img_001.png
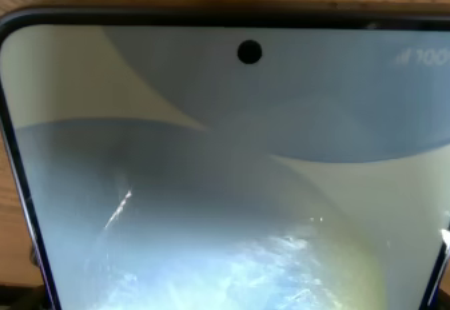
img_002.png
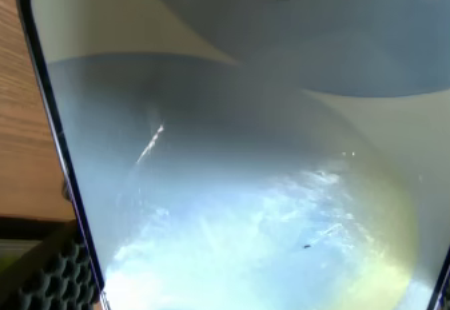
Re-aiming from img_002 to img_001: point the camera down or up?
Up.

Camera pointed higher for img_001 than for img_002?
Yes.

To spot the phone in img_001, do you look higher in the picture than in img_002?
No.

